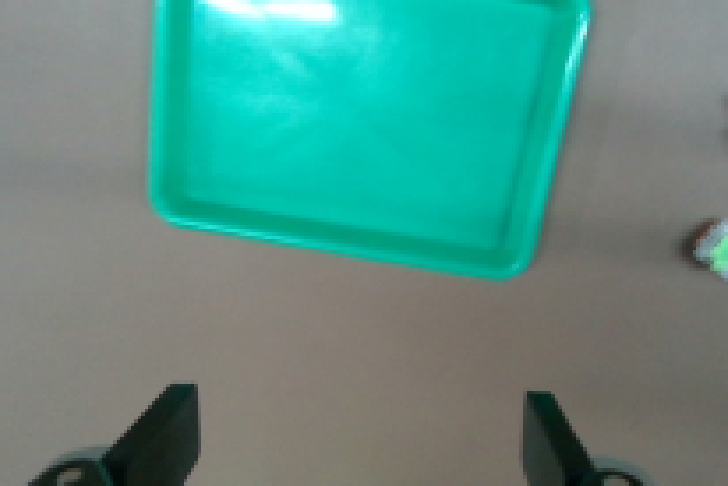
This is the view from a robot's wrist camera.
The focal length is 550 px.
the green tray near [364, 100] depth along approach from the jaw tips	31.7 cm.
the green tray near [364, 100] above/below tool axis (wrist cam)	Up by 13.1 cm.
